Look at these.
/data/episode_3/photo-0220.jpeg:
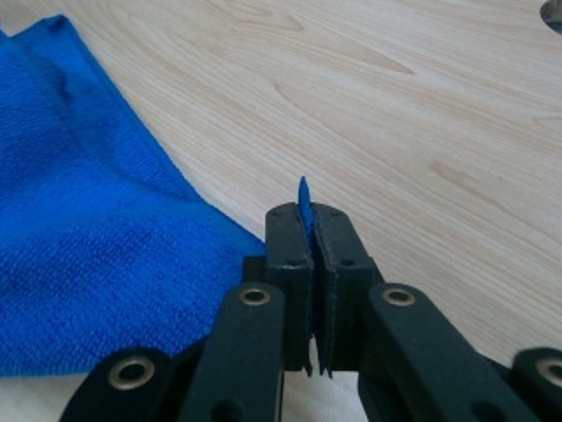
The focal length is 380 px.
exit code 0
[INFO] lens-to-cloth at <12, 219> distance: 14.4 centimetres
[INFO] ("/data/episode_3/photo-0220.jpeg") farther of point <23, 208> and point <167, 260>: Point <23, 208>
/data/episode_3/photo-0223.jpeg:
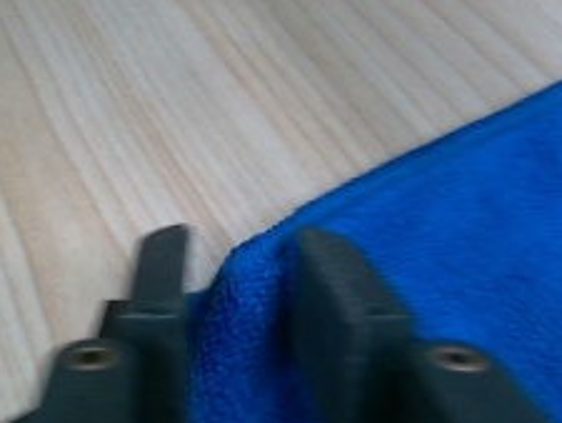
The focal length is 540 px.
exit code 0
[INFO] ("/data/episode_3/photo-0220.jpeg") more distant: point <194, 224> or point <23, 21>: Point <23, 21>
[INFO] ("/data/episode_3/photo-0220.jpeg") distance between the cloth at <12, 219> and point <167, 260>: 6.9 centimetres
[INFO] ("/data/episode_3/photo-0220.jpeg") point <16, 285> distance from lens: 11.8 centimetres
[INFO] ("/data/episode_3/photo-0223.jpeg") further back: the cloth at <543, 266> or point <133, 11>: Point <133, 11>
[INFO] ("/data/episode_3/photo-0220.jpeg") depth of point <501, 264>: 15.0 centimetres
